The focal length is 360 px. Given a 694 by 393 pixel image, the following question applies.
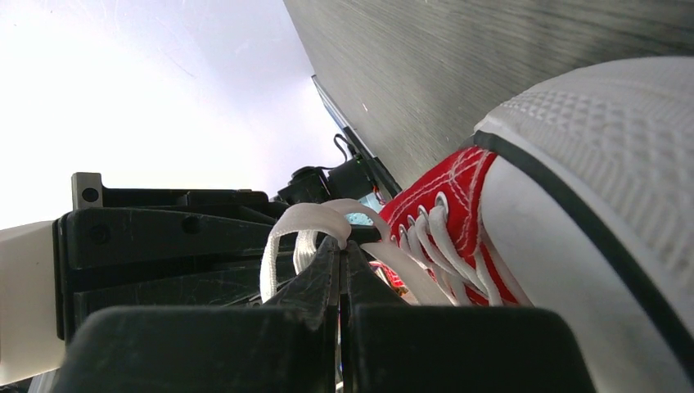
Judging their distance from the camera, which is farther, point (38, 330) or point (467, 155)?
point (38, 330)

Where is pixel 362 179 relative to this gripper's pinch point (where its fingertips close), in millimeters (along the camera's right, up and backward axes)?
(23, 44, -387)

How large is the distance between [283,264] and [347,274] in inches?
2.51

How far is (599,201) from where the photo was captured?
0.044 metres

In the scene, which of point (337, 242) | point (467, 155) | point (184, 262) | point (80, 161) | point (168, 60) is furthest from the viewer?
point (80, 161)

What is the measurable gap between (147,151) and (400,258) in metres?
0.744

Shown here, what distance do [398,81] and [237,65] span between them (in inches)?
21.49

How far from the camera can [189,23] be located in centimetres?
61.3

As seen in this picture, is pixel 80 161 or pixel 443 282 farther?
pixel 80 161

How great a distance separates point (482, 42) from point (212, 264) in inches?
5.43

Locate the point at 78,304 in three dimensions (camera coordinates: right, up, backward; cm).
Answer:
(-10.1, -4.0, -13.1)

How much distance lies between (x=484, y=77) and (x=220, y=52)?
644 mm

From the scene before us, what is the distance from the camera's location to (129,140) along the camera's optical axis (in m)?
0.697

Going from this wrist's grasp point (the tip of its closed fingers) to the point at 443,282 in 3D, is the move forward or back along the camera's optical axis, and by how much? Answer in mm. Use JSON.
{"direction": "back", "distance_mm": 23}

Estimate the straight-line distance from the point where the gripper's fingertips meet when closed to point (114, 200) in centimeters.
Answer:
10.8

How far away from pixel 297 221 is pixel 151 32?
647 mm

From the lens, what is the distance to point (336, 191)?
21.01 inches

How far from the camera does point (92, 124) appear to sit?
0.658 m

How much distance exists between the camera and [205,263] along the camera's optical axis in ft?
0.497

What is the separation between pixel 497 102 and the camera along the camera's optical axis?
0.134 metres

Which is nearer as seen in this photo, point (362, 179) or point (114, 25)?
point (362, 179)

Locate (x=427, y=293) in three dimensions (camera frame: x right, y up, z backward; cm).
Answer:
(2.7, -3.2, -12.0)

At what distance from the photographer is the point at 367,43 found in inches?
10.08

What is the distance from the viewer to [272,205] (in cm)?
20.6

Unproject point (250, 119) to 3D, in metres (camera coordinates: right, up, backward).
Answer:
(-0.214, 0.168, -0.763)

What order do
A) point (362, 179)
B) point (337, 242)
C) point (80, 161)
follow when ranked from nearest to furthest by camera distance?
1. point (337, 242)
2. point (362, 179)
3. point (80, 161)

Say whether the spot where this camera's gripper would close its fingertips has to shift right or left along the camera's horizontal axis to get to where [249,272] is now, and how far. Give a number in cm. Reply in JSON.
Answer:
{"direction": "left", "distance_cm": 4.0}
